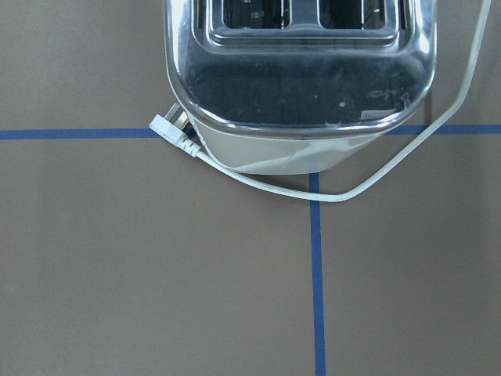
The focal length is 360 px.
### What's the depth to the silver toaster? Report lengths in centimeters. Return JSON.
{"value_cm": 19.9}

